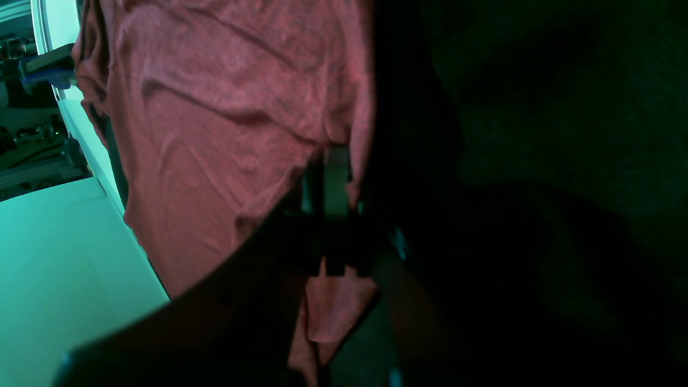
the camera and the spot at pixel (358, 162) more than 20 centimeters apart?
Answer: no
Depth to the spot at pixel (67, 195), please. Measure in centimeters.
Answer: 86.2 centimeters
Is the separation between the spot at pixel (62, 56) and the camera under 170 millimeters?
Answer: no
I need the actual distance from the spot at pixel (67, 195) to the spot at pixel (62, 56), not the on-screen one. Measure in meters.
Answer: 0.706 meters
